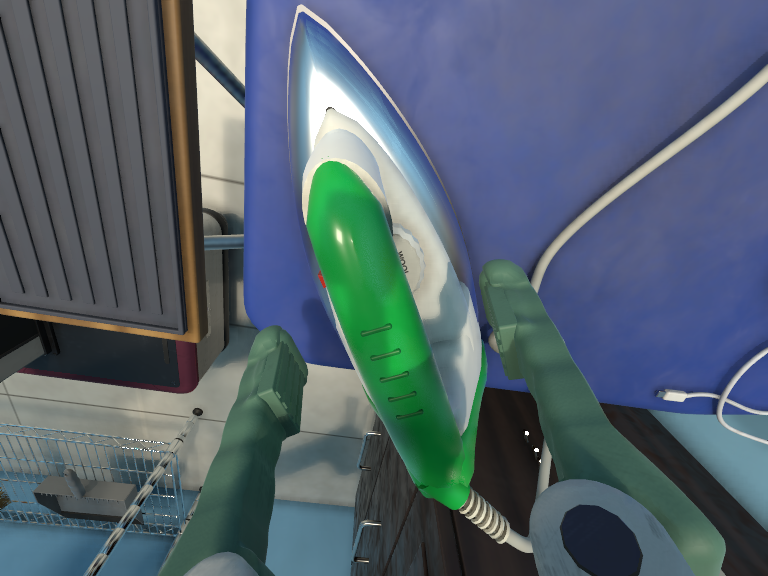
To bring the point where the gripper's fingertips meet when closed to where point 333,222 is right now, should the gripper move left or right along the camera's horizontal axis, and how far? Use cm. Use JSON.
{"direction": "left", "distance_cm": 1.7}

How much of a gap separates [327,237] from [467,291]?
5.08 inches

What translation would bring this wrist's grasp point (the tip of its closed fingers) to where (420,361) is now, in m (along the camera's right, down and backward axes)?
(0.012, 0.011, 0.020)

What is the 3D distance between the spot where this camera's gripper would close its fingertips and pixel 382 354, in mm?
28

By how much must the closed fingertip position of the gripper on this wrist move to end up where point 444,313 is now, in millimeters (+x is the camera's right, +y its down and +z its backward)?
(34, -1, -50)

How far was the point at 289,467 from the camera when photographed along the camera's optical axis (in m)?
1.177

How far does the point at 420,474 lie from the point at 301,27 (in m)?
0.218

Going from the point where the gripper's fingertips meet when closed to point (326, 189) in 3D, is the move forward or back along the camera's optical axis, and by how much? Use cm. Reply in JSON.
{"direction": "back", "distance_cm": 3.5}

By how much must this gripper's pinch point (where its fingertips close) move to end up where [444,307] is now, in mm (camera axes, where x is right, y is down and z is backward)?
(33, -4, -48)

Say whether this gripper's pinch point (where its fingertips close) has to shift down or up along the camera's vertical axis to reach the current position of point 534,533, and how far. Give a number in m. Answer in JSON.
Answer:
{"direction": "down", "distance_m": 0.021}

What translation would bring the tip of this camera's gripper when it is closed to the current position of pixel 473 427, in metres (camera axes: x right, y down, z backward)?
(0.050, 0.065, -0.047)

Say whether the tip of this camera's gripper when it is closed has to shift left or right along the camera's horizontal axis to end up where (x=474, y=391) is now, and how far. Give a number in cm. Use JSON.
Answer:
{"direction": "right", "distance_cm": 5.5}

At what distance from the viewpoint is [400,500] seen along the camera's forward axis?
0.512 m

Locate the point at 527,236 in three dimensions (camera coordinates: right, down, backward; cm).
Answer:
(10.2, -3.6, -22.3)

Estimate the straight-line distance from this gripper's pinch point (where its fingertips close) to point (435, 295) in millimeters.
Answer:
53

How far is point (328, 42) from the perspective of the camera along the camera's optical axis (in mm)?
154

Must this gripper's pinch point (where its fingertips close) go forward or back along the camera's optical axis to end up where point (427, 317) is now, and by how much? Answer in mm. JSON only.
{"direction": "forward", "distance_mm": 51}

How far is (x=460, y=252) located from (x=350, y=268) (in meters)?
0.116

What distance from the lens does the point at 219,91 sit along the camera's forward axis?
0.658 meters

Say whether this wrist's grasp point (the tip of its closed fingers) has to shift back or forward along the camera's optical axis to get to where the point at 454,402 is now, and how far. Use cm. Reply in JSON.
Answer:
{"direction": "forward", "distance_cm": 2.6}
